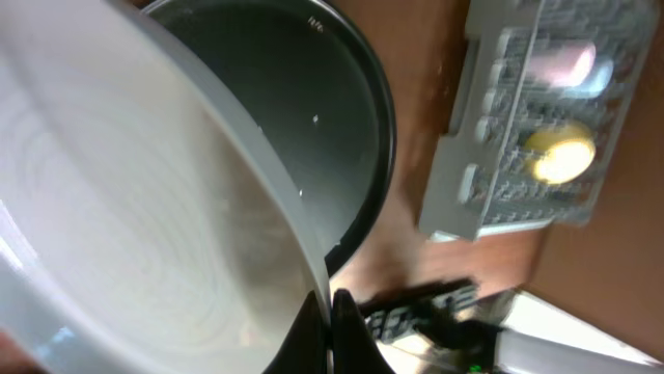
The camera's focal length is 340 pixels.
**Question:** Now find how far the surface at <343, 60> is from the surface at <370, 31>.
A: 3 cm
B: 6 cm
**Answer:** B: 6 cm

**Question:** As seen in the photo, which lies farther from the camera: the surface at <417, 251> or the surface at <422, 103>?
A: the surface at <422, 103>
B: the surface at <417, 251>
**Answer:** B: the surface at <417, 251>

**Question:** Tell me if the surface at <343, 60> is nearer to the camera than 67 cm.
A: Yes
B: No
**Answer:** A: Yes

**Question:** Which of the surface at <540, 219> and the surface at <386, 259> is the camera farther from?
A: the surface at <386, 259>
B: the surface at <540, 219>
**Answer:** B: the surface at <540, 219>

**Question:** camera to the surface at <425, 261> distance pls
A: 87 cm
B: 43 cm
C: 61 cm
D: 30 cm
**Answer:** C: 61 cm

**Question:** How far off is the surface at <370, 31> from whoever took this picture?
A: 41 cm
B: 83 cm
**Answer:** A: 41 cm

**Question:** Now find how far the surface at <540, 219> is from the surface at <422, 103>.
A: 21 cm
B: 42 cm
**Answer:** B: 42 cm

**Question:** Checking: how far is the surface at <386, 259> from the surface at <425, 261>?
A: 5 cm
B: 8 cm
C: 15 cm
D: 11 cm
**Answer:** D: 11 cm

